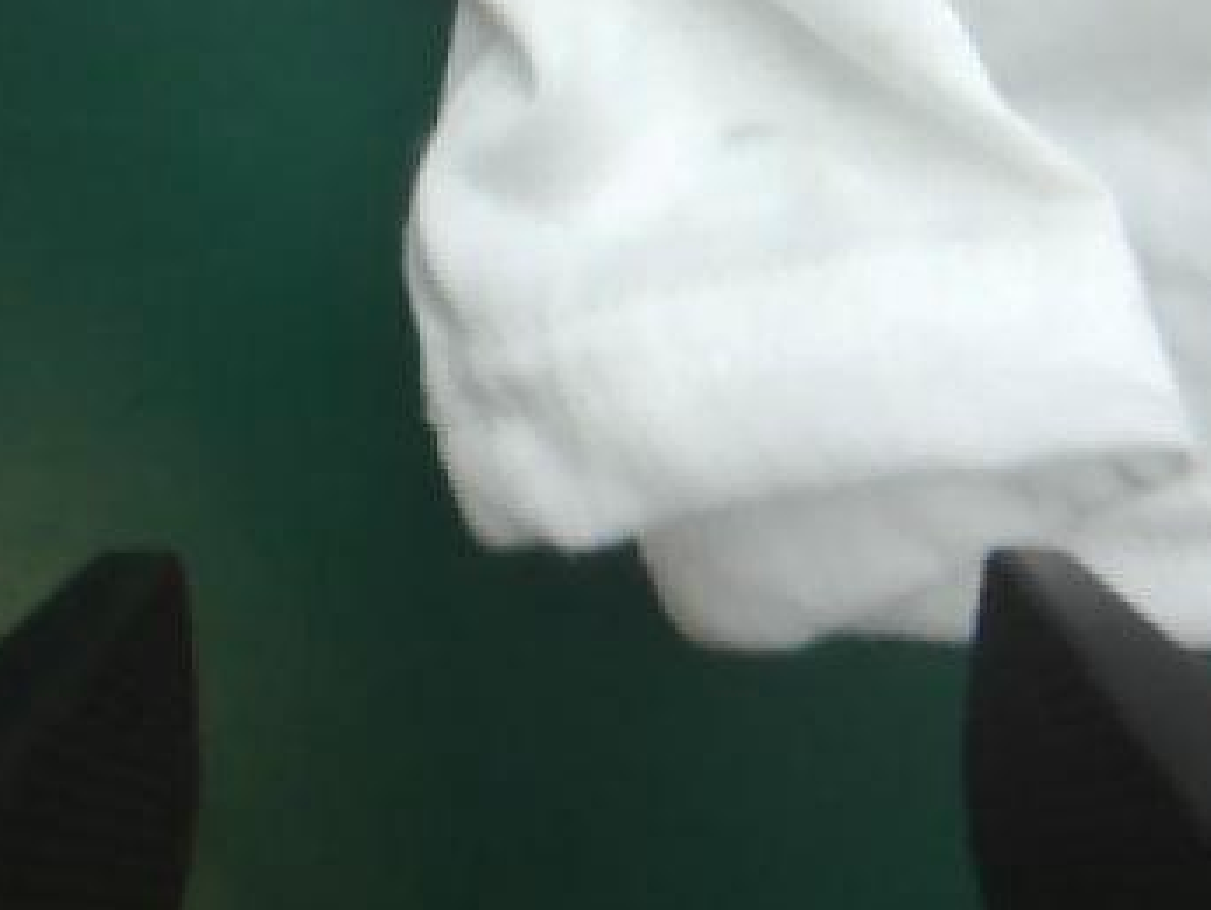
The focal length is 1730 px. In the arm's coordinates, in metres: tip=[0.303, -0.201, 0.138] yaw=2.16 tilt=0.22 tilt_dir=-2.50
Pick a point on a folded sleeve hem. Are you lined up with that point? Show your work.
Folded sleeve hem: pixel (820, 414)
Spot straight below the gripper: (597, 503)
Error right in the image ≈ 0.021 m
Error up in the image ≈ 0.008 m
Image right, in the arm's axes = (cos(yaw), sin(yaw)) = (cos(2.16), sin(2.16)) = (-0.556, 0.831)
Image up, in the arm's axes = (-sin(yaw), cos(yaw)) = (-0.831, -0.556)
Move = error right × image right + error up × image up = 0.021 × (-0.556, 0.831) + 0.008 × (-0.831, -0.556) = (-0.018, 0.013) m
New position = tip + move = (0.303, -0.201) + (-0.018, 0.013) = (0.285, -0.188) m
Length of the move = √((-0.018)² + 0.013²) = 0.022 m
Lined up (within 0.02 m)? 0.022 ≥ 0.02, so no
